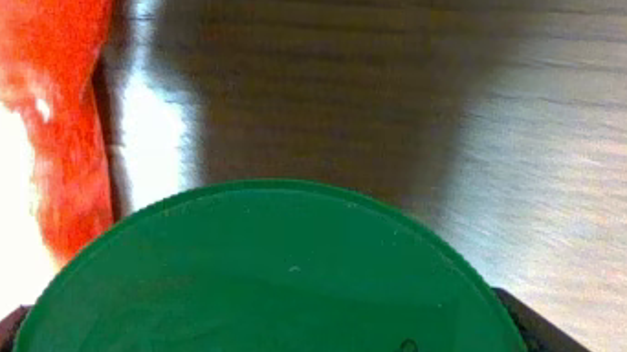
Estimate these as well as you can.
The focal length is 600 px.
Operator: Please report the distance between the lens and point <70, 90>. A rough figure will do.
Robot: The depth is 9 centimeters.
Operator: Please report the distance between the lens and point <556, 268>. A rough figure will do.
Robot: Depth: 15 centimeters.
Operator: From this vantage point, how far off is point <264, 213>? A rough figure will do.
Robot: The depth is 8 centimeters.
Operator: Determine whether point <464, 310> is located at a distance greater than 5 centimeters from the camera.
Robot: yep
